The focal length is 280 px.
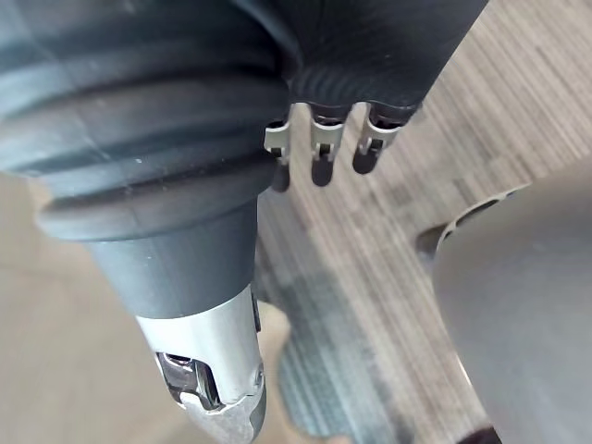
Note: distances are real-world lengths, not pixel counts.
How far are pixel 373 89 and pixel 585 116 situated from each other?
676mm

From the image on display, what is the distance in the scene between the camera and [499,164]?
51.9 centimetres

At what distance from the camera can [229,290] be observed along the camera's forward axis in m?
0.063

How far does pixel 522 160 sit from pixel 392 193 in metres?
0.232

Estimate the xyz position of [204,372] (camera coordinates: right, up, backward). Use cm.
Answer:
(-2.1, -3.5, -7.1)

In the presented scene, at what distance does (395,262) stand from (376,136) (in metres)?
0.454

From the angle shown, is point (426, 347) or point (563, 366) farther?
point (426, 347)

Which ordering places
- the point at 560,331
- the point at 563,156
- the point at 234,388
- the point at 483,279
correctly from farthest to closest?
the point at 563,156, the point at 483,279, the point at 560,331, the point at 234,388

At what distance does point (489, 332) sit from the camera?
120mm

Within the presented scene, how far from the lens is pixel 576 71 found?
1.631 ft

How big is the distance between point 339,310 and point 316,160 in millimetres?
462

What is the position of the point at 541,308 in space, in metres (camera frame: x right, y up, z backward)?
(0.096, -0.028, -0.105)

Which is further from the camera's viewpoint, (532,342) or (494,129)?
(494,129)

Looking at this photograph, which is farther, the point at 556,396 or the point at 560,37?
the point at 560,37

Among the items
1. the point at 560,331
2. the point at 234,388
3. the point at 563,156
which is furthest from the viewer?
the point at 563,156

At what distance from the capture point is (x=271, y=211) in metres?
0.638

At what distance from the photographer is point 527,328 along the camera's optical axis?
0.353 ft

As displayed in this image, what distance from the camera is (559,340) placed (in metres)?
0.098

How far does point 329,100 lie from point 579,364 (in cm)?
12.1

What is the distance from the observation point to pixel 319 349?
56.8 centimetres

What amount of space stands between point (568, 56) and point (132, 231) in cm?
79.1

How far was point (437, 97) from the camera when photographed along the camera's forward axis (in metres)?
0.565

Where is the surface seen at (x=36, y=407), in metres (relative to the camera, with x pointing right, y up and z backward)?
(-0.116, -0.080, -0.125)
